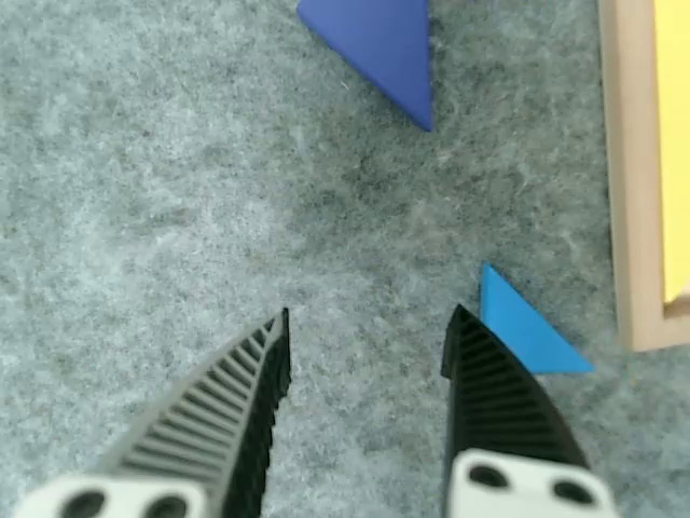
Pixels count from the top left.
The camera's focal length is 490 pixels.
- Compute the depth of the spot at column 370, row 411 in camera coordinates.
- 164 millimetres
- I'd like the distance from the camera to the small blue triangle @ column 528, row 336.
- 148 millimetres
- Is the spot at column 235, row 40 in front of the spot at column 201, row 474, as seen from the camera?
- No
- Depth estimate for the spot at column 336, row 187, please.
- 146 millimetres
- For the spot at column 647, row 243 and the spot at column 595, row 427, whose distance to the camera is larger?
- The spot at column 595, row 427
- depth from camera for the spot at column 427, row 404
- 163 millimetres
